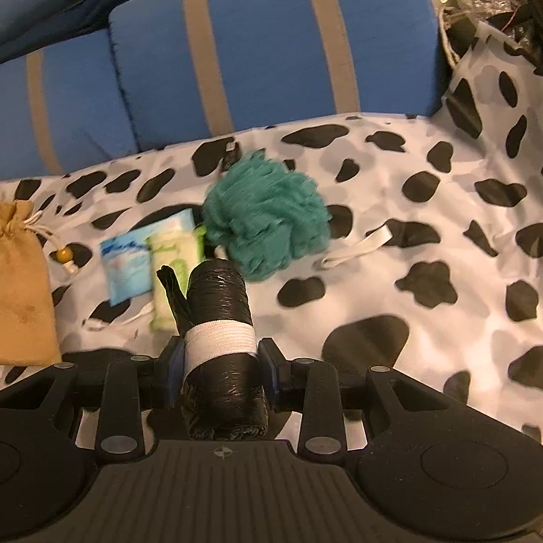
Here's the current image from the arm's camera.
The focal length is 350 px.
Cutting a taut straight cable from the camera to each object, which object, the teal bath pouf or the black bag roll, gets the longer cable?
the teal bath pouf
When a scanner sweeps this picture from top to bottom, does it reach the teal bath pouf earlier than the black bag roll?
yes
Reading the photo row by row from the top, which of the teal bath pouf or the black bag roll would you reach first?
the teal bath pouf
